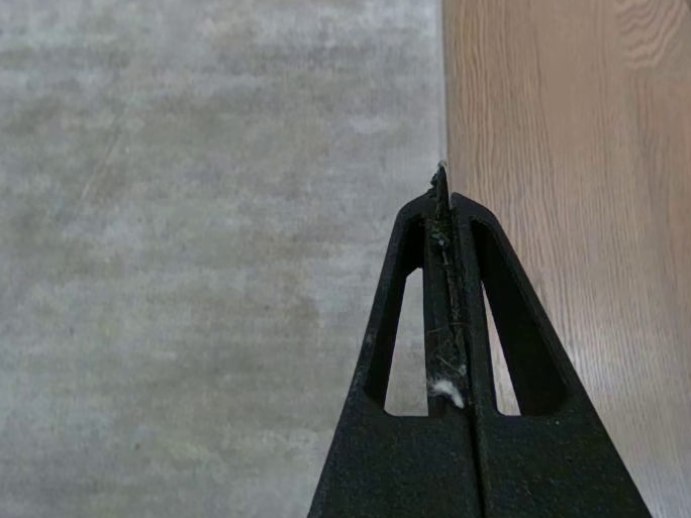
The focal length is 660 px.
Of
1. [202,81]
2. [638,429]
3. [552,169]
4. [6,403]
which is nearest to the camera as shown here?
[638,429]

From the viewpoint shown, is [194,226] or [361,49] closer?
[194,226]

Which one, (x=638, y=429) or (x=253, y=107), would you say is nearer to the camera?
(x=638, y=429)

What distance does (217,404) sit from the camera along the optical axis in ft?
2.406

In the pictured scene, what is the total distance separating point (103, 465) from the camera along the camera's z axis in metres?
0.717

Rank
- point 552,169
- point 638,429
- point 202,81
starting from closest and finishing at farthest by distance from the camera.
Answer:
point 638,429 < point 552,169 < point 202,81

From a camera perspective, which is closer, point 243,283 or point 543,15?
point 243,283

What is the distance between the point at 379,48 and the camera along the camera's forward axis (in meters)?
0.942

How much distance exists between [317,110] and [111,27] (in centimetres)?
34.4

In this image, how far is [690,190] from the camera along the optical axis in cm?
82.2

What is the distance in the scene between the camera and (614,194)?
0.825m

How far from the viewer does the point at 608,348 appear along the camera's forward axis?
740 mm

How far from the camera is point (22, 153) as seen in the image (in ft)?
2.919

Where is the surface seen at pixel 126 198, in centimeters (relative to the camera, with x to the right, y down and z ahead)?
(-27.6, -7.7, 85.3)

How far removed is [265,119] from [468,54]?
309 millimetres

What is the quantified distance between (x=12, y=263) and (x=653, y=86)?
881 mm

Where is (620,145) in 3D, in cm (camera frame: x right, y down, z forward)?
(37.2, -15.3, 85.7)

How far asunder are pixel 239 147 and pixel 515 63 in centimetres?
41.1

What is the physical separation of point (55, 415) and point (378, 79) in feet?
1.924

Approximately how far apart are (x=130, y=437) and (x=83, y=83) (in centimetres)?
50.5

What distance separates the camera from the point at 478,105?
35.26 inches

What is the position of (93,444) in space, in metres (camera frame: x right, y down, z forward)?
(-0.270, 0.201, 0.728)

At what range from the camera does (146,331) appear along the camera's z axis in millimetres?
777
